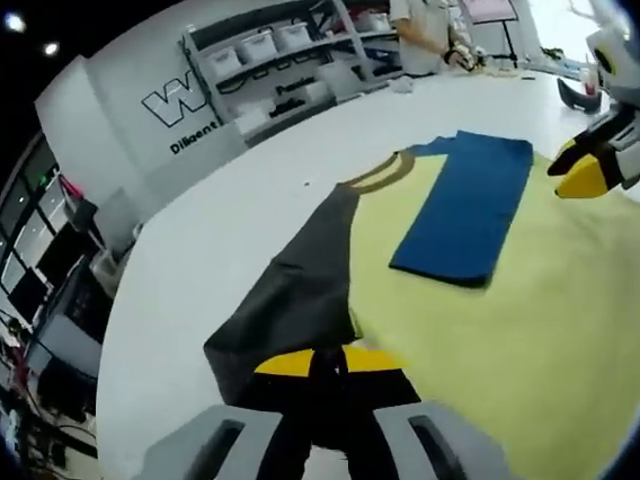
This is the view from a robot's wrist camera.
**Question:** Hey, which is nearer the camera, the grey sleeve seen at [290, 299] or pixel [212, 78]? Tell me briefly.
**Answer:** The grey sleeve seen at [290, 299] is nearer the lens.

**Question:** Please estimate how far the grey sleeve seen at [290, 299] lies from pixel [355, 64]. Tell me briefly.
**Answer:** ~2.78 metres

**Question:** what depth is pixel [355, 64] at
Tell me briefly.
**Answer:** The camera is 2.10 metres from pixel [355, 64].

**Question:** Which lies at the greater depth: pixel [282, 105] or pixel [473, 202]? Tell me briefly.
**Answer:** Pixel [282, 105].

